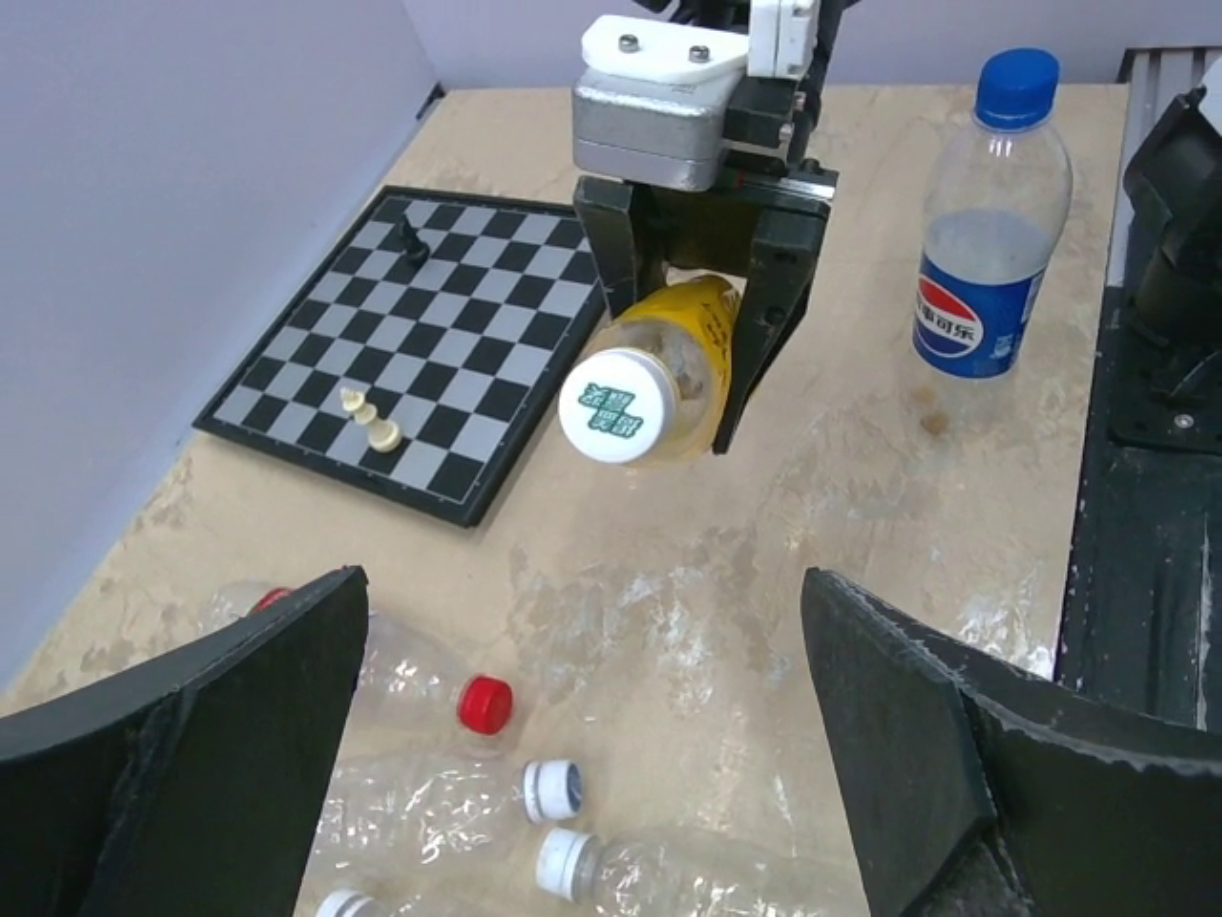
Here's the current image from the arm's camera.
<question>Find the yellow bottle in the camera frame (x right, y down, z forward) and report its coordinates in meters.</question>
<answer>(0.005, -0.017, 0.202)</answer>
